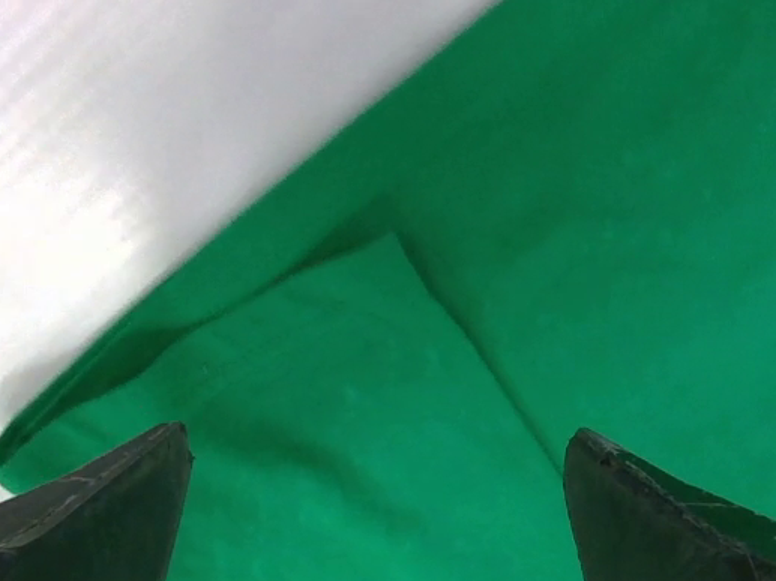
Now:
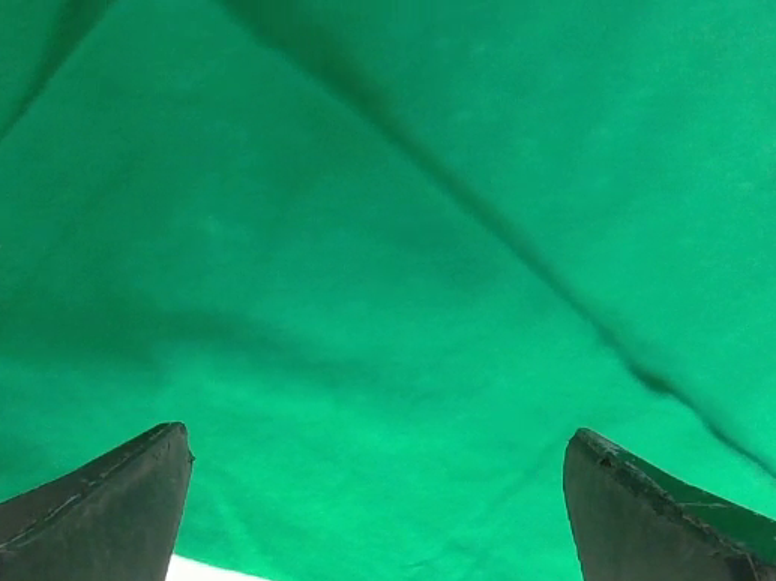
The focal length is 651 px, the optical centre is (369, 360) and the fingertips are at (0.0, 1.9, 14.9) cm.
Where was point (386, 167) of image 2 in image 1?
[482, 387]
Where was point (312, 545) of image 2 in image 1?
out of view
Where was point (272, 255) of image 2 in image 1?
[382, 422]
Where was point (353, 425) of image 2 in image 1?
[394, 562]
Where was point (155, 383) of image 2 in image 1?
[268, 493]
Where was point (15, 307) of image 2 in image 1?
[201, 414]
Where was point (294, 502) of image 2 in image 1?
out of view
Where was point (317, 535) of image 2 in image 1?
out of view
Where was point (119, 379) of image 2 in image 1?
[245, 483]
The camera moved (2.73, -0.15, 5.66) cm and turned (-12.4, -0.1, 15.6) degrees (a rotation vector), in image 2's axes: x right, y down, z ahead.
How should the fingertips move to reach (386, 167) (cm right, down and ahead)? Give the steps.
Same point in image 1: (482, 387)
Lens distortion: small
Without the rotation = (482, 387) rotated by (12.4, 0.1, -15.6) degrees = (469, 214)
Shift in x = 469 - 386 = 83 px
Pixels from centre = 469 - 369 = 100 px
Depth = (focal length * move right - pixels from centre * move ahead) / shift = (651 * 2.73 - 100 * 5.66) / 83 = (1777.23 - 566) / 83 = 1211.23 / 83 = 14.6 cm
Right of the camera = (x - centre x) * depth / focal length = (386 - 369) * 14.6 / 651 = 0.4 cm
Down from the camera = (y - centre y) * depth / focal length = (167 - 360) * 14.6 / 651 = -4.3 cm
Offset = (right, down, depth) - fingertips = (0.4, -4.3, 14.6) - (0.0, 1.9, 14.9) = (0.4, -6.2, -0.3) cm
Would the fingertips close on that exact spot? no
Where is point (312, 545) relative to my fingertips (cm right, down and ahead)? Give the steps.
Same point in image 1: out of view, so can't triangulate
Depth ~ 21.7 cm
Right of the camera = (x - centre x) * depth / focal length = (312 - 369) * 21.7 / 651 = -1.9 cm
Down from the camera = (y - centre y) * depth / focal length = (545 - 360) * 21.7 / 651 = 6.2 cm
Offset = (right, down, depth) - fingertips = (-1.9, 6.2, 21.7) - (0.0, 1.9, 14.9) = (-1.9, 4.3, 6.8) cm
Would the fingertips close on that exact spot? no
